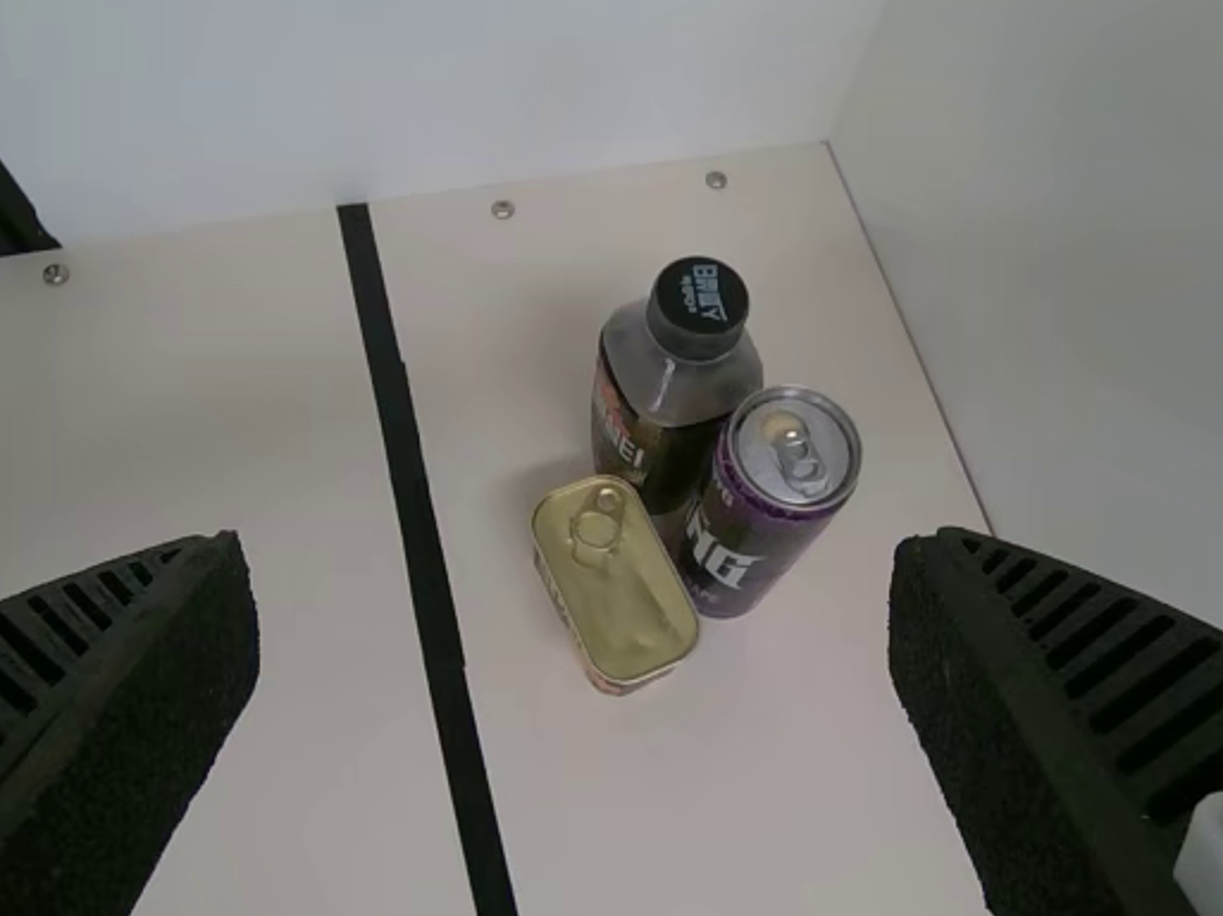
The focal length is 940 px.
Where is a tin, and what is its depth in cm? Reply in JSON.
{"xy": [625, 607], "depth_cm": 44.5}
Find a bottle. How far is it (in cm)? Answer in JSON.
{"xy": [652, 404], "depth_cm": 40.3}
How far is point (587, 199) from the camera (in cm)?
58.8
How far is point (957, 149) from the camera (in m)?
0.500
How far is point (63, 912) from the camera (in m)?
0.074
